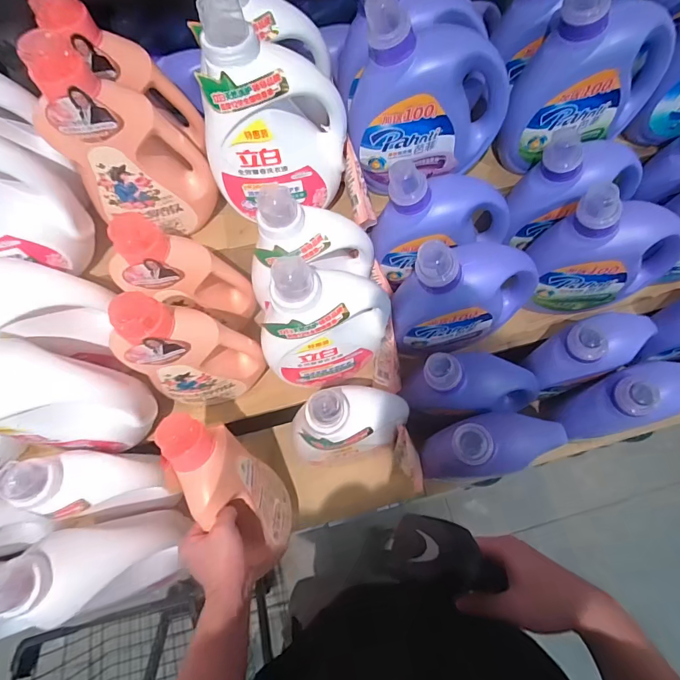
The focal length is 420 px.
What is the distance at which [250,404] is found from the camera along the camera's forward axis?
76.3 centimetres

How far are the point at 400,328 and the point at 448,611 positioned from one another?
379 millimetres

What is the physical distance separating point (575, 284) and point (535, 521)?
1.21 m

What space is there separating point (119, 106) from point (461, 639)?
2.414 ft

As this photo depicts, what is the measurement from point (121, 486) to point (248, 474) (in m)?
0.18

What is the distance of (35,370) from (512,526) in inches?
61.90

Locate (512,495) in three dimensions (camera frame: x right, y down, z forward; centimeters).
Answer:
(63.7, 57.0, 152.3)

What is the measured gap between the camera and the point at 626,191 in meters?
0.70

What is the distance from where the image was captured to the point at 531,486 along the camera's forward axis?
1505 mm

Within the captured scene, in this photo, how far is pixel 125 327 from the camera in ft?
1.64

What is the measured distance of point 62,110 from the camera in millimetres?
489

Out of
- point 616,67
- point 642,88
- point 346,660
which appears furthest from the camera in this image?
point 642,88

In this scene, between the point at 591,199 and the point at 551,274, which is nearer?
the point at 591,199

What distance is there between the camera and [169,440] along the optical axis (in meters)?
0.56

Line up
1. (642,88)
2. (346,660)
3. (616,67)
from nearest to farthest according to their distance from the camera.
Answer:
1. (346,660)
2. (616,67)
3. (642,88)

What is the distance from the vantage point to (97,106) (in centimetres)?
49.0

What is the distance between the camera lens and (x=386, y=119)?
573 mm

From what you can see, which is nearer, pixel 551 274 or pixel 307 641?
pixel 307 641

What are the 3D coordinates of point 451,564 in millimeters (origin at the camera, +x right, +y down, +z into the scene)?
(114, 227, 426)

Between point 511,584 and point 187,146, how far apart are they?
0.68 meters

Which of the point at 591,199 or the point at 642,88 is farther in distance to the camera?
the point at 642,88

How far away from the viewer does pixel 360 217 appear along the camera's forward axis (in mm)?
635

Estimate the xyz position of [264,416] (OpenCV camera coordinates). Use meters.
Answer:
(-0.134, 0.138, 0.772)
